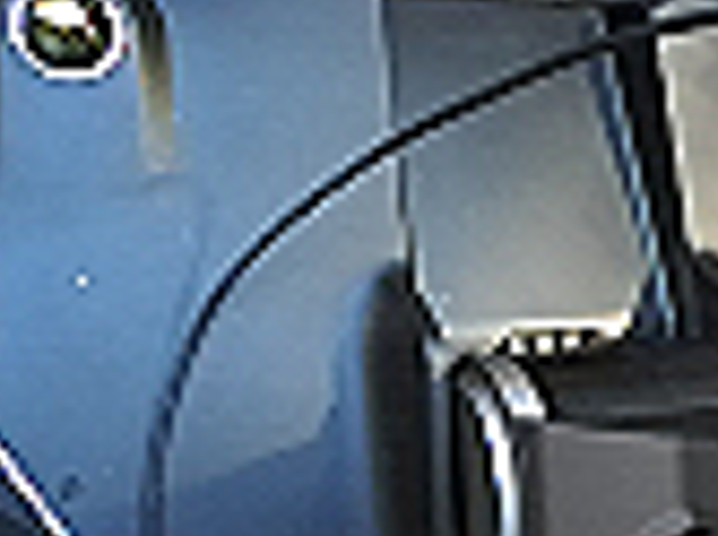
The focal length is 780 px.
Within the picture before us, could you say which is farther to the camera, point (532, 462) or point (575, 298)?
point (575, 298)

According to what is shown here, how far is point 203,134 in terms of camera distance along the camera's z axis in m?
0.429

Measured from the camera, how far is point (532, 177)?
0.508 m

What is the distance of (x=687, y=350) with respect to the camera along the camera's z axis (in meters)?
0.392

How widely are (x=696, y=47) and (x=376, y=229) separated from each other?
27.2 cm

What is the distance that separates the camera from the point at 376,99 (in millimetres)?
458

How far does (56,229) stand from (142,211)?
0.137ft

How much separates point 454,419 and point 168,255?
0.169m

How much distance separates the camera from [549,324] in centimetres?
47.7

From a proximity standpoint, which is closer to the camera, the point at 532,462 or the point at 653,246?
the point at 532,462

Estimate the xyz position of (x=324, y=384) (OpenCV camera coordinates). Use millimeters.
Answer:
(-18, 63, 415)

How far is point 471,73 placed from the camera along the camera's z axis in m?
0.522

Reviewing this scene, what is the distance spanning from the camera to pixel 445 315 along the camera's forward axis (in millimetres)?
462

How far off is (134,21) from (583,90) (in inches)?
11.75

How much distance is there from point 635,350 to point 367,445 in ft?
0.490

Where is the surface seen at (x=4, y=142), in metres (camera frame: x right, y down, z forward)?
(-0.173, -0.061, 0.402)

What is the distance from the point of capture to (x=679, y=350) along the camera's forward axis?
0.391m

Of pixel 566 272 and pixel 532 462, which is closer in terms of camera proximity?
pixel 532 462

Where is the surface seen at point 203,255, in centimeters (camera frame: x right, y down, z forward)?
(-8.0, -0.6, 41.5)

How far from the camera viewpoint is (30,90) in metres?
0.410

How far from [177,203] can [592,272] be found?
26.2cm
